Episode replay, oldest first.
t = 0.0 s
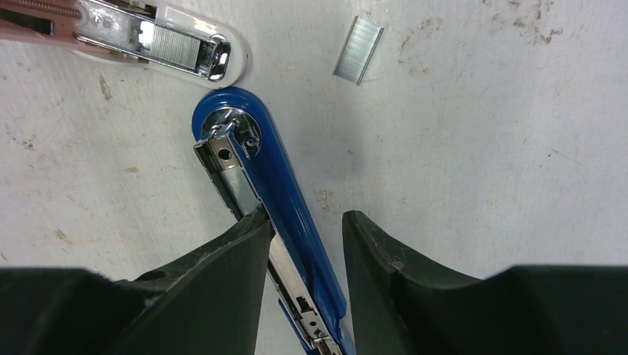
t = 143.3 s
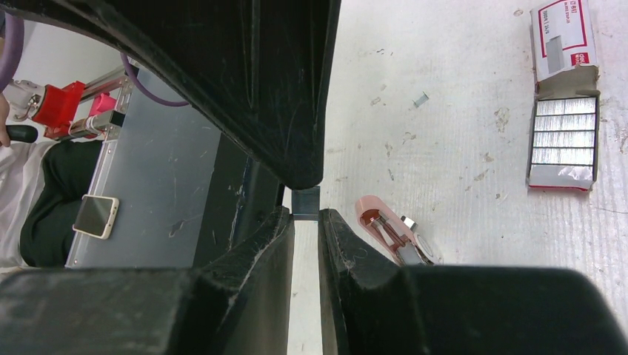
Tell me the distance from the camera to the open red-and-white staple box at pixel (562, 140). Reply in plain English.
Somewhere near 23.0 cm.
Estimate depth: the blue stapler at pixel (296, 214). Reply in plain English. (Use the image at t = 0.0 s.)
16.4 cm or so.
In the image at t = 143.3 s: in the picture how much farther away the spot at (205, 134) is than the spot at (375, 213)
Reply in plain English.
It's 27.5 cm deeper.
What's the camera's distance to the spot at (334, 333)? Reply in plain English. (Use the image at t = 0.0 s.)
That's 17.9 cm.
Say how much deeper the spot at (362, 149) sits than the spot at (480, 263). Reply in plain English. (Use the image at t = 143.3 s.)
9.1 cm farther.
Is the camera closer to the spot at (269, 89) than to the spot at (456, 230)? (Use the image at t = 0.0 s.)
Yes
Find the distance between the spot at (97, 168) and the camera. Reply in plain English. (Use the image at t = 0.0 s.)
It's about 16.7 cm away.
